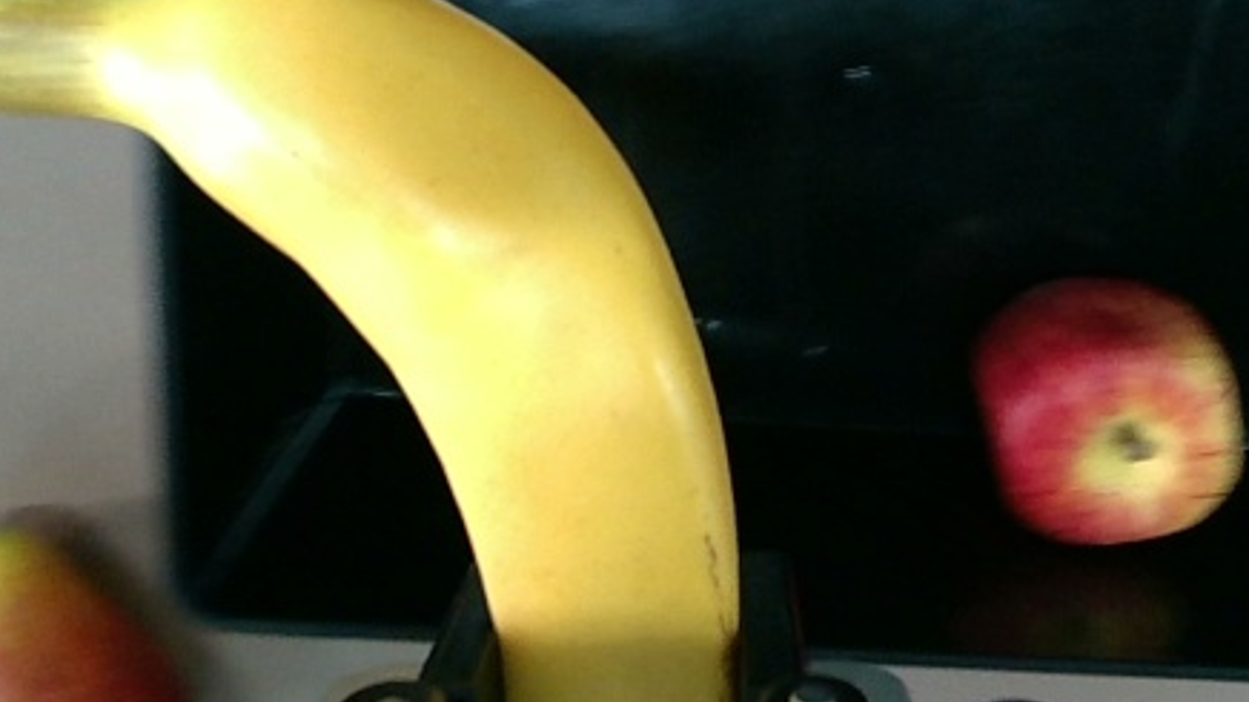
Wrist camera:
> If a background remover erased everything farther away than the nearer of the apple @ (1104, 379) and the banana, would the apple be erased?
yes
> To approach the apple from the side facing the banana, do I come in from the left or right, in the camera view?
left
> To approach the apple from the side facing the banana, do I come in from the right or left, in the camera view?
left
